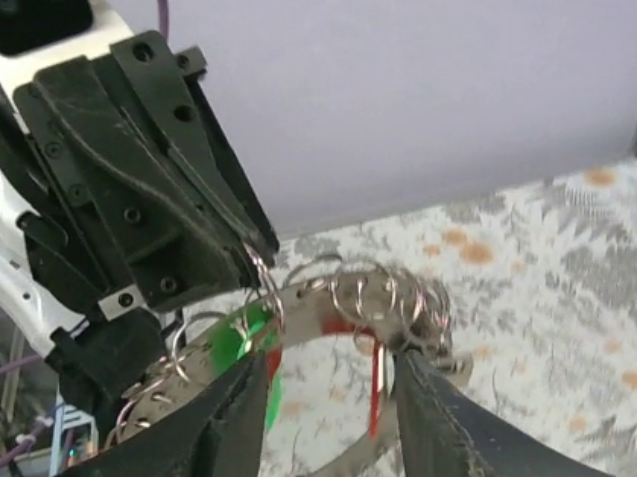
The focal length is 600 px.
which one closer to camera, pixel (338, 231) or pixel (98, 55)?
Pixel (98, 55).
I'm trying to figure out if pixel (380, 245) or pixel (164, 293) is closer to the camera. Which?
Pixel (164, 293).
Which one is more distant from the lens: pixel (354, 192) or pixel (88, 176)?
Pixel (354, 192).
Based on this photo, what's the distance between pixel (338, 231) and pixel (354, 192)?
88 mm.
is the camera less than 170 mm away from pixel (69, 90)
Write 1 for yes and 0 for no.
0
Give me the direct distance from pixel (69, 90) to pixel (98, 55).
22 mm.
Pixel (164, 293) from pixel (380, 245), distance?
541 mm.
